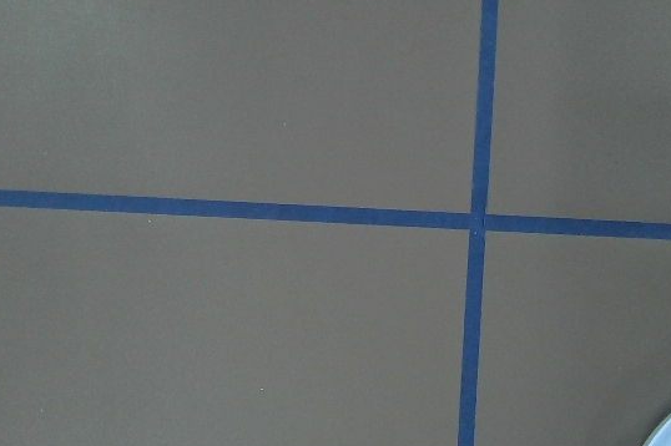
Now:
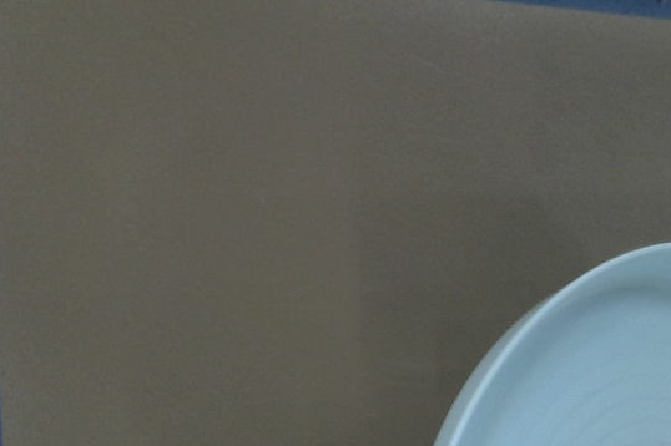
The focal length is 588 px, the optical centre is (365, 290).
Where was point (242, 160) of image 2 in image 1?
[609, 340]
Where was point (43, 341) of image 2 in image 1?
[496, 432]
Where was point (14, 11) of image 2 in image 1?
[500, 259]
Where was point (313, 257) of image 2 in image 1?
[644, 398]
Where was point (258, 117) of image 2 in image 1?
[621, 316]
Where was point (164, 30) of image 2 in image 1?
[573, 268]
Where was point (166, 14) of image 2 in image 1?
[576, 259]
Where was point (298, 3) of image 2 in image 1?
[650, 250]
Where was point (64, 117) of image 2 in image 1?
[518, 315]
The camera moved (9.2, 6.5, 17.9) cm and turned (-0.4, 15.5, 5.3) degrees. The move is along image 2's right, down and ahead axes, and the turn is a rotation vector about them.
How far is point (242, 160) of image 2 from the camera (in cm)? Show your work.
Same point in image 1: (609, 340)
Lens distortion: small
Corrected for the turn = (609, 340) rotated by (0.4, -15.5, -5.3) degrees = (441, 318)
Disparity in x = 441 - 242 = 199 px
Pixels from centre = 441 - 365 = 76 px
Depth = (focal length * move right - pixels from centre * move ahead) / disparity = (588 * 9.2 - 76 * 17.9) / 199 = (5409.6 - 1360.4) / 199 = 4049.2 / 199 = 20.3 cm
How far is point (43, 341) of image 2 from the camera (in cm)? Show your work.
Same point in image 1: (496, 432)
Lens distortion: small
Corrected for the turn = (496, 432) rotated by (0.4, -15.5, -5.3) degrees = (347, 419)
Disparity in x = 347 - 43 = 304 px
Pixels from centre = 347 - 365 = -18 px
Depth = (focal length * move right - pixels from centre * move ahead) / disparity = (588 * 9.2 - (-18) * 17.9) / 304 = (5409.6 - (-322.2)) / 304 = 5731.8 / 304 = 18.9 cm
